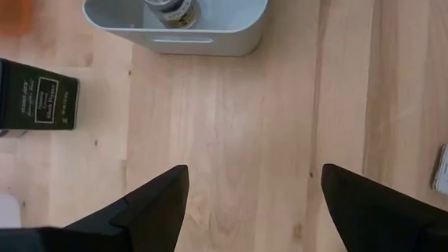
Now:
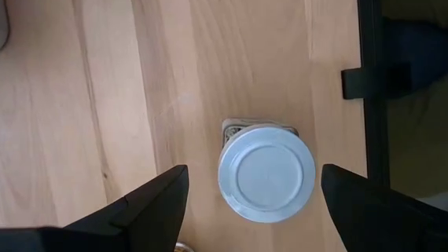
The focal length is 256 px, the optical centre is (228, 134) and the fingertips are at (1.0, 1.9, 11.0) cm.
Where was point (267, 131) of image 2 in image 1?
out of view
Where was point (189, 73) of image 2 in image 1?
[412, 97]
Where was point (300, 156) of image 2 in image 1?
out of view
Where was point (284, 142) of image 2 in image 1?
out of view
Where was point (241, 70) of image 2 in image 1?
out of view
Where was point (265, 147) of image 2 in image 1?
out of view
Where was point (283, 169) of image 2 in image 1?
out of view
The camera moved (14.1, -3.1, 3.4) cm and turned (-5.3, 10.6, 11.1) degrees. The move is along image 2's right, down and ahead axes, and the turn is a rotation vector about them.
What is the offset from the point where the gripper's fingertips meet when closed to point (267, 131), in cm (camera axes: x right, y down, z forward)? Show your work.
Same point in image 1: out of view, so can't triangulate
Estimated depth ≈ 11.3 cm
Right of the camera = (x - centre x) × depth / focal length = (267 - 228) × 11.3 / 256 = 1.7 cm
Down from the camera = (y - centre y) × depth / focal length = (131 - 134) × 11.3 / 256 = -0.1 cm
Offset = (right, down, depth) - fingertips = (1.7, -0.1, 11.3) - (1.0, 1.9, 11.0) = (0.7, -2.0, 0.3) cm
Between the fingers? maybe
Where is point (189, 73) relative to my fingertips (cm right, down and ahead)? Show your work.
Same point in image 1: (412, 97)
Lens distortion: small
Corrected for the turn = (412, 97) rotated by (5.3, -10.6, -11.1) degrees = (340, 50)
Parallax in x = 340 - 189 = 151 px
Pixels from centre = 340 - 228 = 112 px
Depth = (focal length × move right - pixels from centre × move ahead) / parallax = (256 × 14.1 - 112 × 3.4) / 151 = (3609.6 - 380.8) / 151 = 3228.8 / 151 = 21.4 cm
Right of the camera = (x - centre x) × depth / focal length = (189 - 228) × 21.4 / 256 = -3.3 cm
Down from the camera = (y - centre y) × depth / focal length = (73 - 134) × 21.4 / 256 = -5.1 cm
Offset = (right, down, depth) - fingertips = (-3.3, -5.1, 21.4) - (1.0, 1.9, 11.0) = (-4.3, -7.0, 10.4) cm
Between the fingers? no
